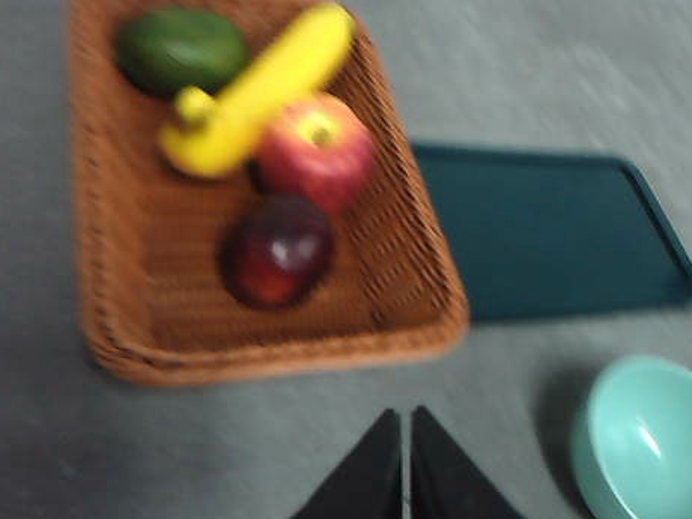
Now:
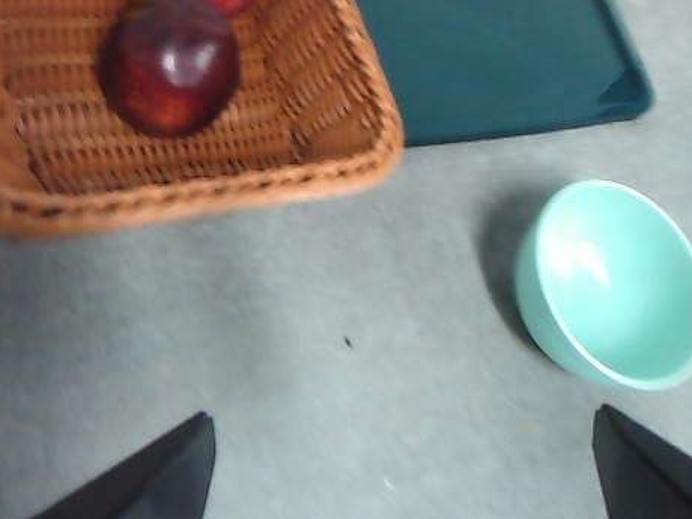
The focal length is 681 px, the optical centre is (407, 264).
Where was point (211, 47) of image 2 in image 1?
[313, 240]
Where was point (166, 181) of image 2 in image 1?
[262, 345]
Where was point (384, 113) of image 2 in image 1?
[452, 294]
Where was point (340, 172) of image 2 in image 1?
[412, 341]
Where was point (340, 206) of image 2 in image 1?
[408, 376]
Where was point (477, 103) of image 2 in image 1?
[534, 290]
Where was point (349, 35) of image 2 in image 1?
[425, 231]
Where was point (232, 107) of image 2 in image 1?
[322, 288]
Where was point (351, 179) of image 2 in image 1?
[421, 348]
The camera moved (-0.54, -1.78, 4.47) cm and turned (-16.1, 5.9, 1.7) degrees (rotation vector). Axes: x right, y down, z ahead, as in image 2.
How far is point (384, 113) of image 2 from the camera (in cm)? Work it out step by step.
Match in image 1: (452, 294)
Lens distortion: small
Without the rotation = (452, 294) rotated by (16.1, -5.9, -1.7) degrees = (380, 99)
Shift in y = 99 - 113 = -14 px
Pixels from centre = 99 - 264 = -165 px
Depth = (focal length × move down - pixels from centre × move ahead) / shift = (681 × (-1.78) - (-165) × 4.47) / (-14) = (-1212.18 - (-737.55)) / (-14) = -474.63 / (-14) = 33.9 cm
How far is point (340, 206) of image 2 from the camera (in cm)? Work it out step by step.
Match in image 1: (408, 376)
Lens distortion: small
Without the rotation = (408, 376) rotated by (16.1, -5.9, -1.7) degrees = (338, 184)
Shift in y = 184 - 206 = -22 px
Pixels from centre = 184 - 264 = -80 px
Depth = (focal length × move down - pixels from centre × move ahead) / shift = (681 × (-1.78) - (-80) × 4.47) / (-22) = (-1212.18 - (-357.6)) / (-22) = -854.58 / (-22) = 38.8 cm
